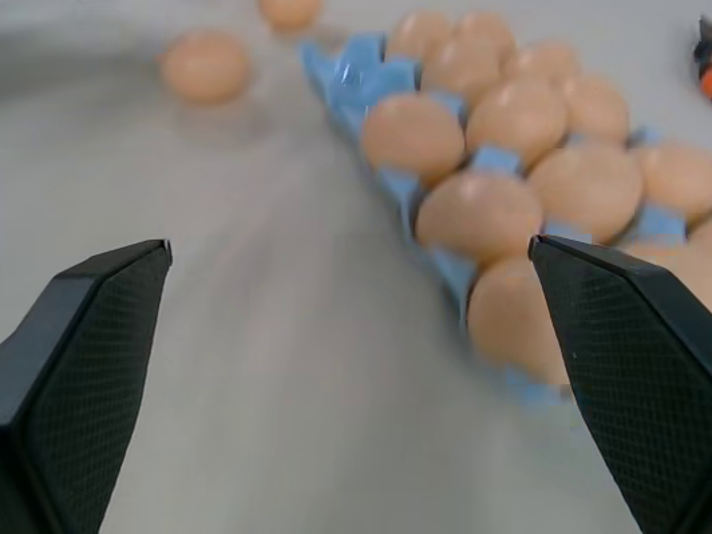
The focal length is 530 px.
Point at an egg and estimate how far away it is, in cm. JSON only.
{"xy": [589, 185], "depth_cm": 20.5}
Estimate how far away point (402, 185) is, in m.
0.214
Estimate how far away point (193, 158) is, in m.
0.269
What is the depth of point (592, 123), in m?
0.247
